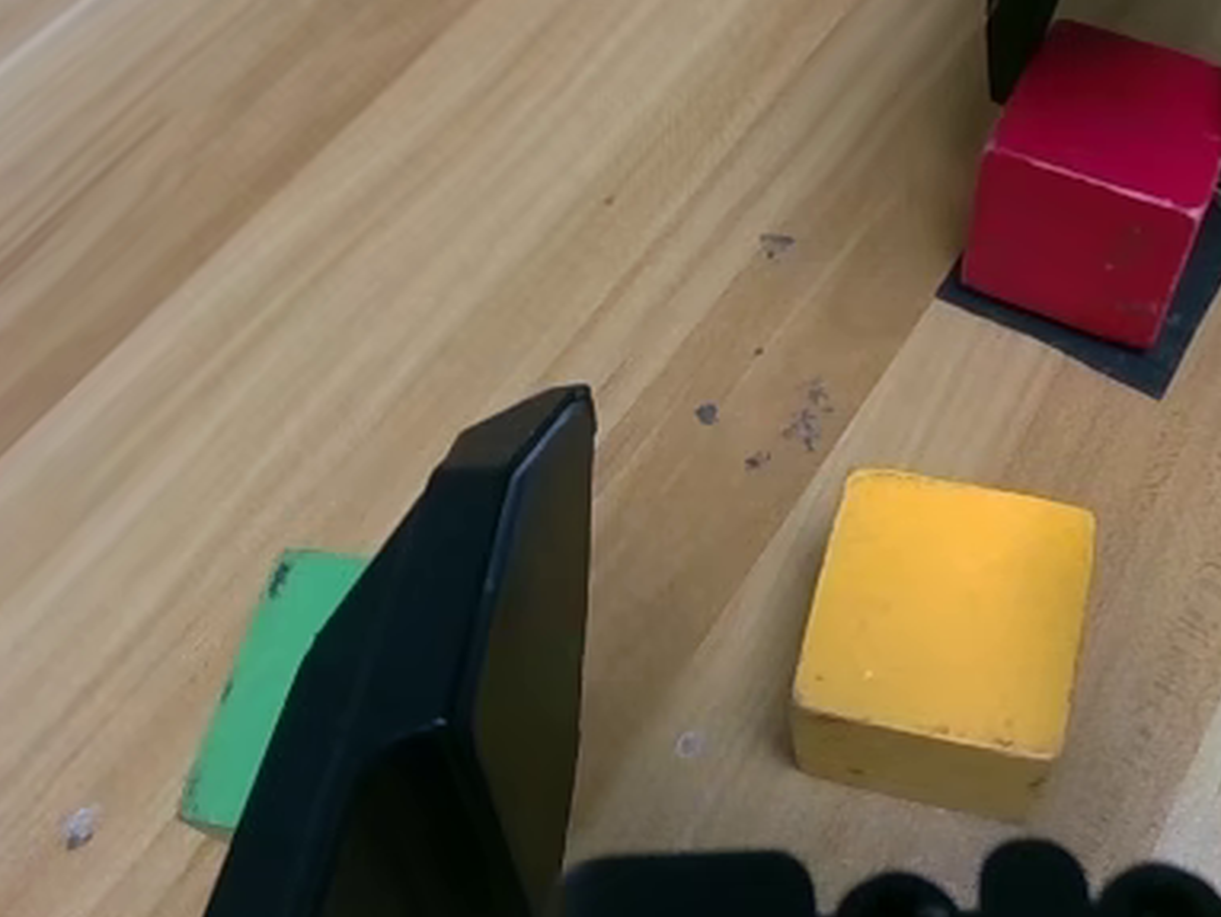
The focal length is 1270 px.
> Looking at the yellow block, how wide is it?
3.9 centimeters
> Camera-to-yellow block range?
17.9 centimeters
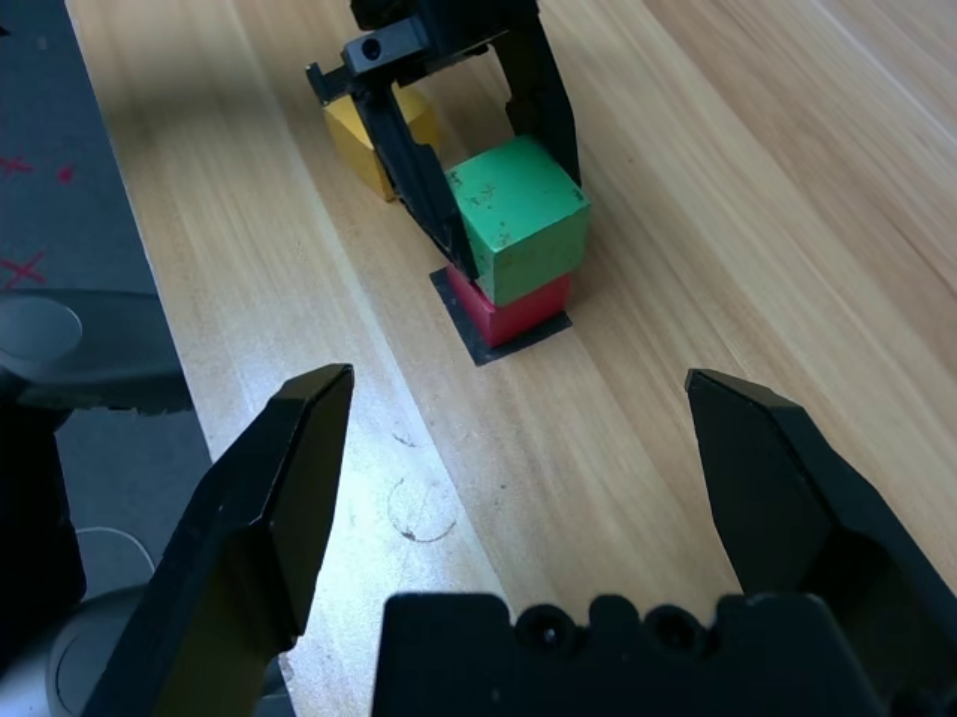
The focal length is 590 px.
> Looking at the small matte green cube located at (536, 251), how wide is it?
4.3 centimeters
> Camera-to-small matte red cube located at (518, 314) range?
24.8 centimeters
